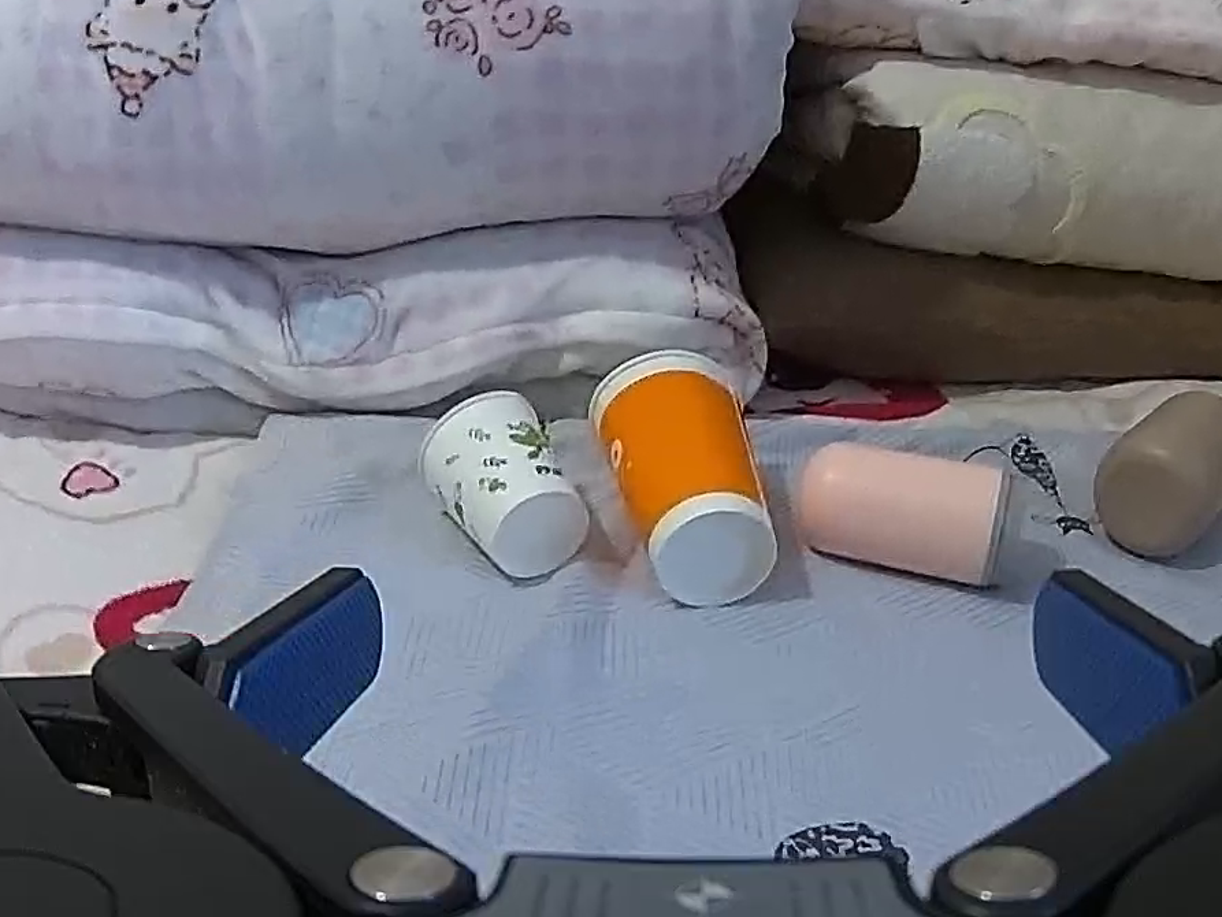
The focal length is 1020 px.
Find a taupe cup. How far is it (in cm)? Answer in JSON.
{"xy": [1173, 472], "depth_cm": 51.6}
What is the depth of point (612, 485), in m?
0.578
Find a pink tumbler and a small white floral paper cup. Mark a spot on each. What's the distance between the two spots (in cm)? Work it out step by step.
Pink tumbler: at (902, 516), depth ~ 50.3 cm
Small white floral paper cup: at (505, 489), depth ~ 47.9 cm
Difference across the image ~ 19.6 cm
Depth difference = 50.3 - 47.9 = 2.4 cm
Distance = sqrt(difference across the image**2 + depth difference**2) = sqrt(19.6**2 + 2.4**2) = 19.7 cm
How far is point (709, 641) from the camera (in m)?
0.462
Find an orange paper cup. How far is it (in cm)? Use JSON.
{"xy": [684, 476], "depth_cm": 48.9}
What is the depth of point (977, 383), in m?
0.801
